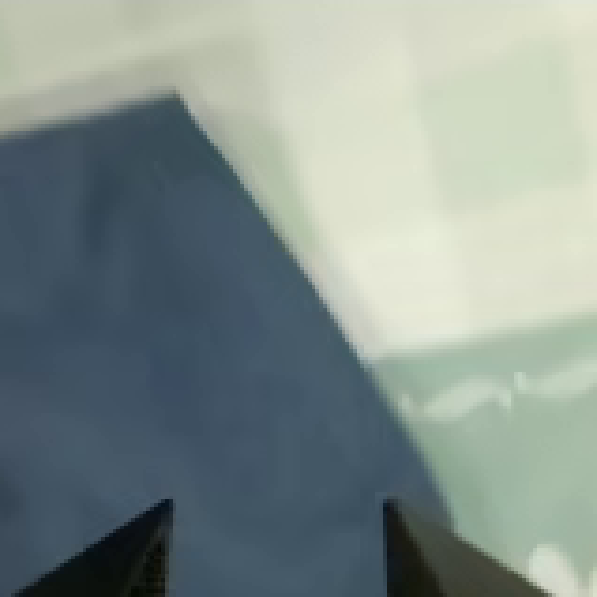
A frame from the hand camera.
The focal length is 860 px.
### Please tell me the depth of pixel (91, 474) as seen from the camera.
315 mm

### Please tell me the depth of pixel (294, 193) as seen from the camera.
277 mm

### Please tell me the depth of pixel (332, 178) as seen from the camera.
273 mm

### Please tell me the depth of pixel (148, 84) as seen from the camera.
279 mm

